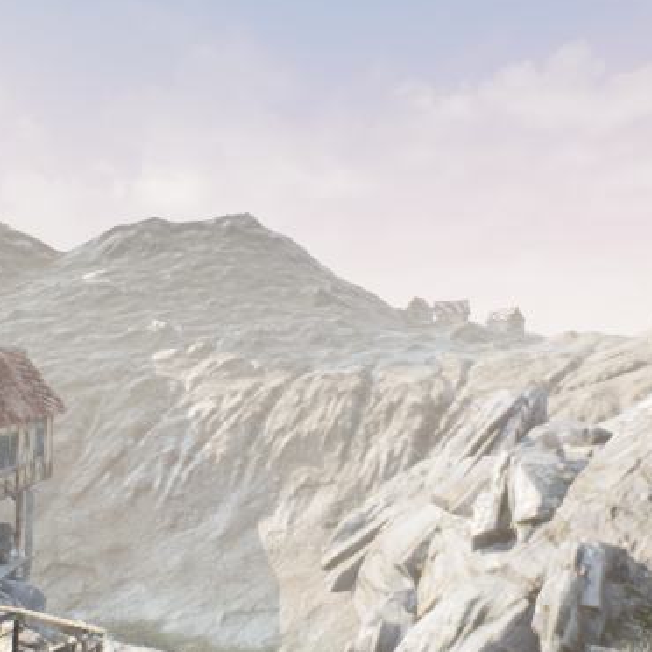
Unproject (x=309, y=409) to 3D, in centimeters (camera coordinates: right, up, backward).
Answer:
(-196, -817, -5568)

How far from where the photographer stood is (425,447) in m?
48.3

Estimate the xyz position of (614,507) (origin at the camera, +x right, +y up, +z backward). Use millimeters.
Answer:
(11309, -7212, -24200)

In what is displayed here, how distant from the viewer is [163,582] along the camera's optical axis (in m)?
35.8

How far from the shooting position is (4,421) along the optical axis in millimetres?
20518

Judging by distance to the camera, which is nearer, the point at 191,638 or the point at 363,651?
the point at 363,651

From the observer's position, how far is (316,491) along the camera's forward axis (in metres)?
44.5

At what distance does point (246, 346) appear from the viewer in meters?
76.3

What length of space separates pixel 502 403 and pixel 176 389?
123ft

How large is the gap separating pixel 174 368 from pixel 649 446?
178 ft

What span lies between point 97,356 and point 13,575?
50.5 m

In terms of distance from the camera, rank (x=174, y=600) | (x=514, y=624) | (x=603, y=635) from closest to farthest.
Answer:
(x=603, y=635) < (x=514, y=624) < (x=174, y=600)

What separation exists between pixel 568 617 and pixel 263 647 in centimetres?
1563

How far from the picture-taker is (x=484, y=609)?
24285 mm

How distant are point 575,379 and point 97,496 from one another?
4225cm

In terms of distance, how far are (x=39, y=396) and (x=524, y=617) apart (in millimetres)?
22257

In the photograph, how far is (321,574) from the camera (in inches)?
1403

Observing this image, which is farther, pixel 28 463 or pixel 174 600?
pixel 174 600

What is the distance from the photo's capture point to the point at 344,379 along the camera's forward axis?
61.3 metres

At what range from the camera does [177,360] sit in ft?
236

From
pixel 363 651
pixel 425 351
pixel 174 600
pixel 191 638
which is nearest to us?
pixel 363 651

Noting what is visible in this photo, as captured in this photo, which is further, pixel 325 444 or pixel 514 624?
pixel 325 444

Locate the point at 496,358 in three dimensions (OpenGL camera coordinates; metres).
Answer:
(18.40, -3.53, -64.61)
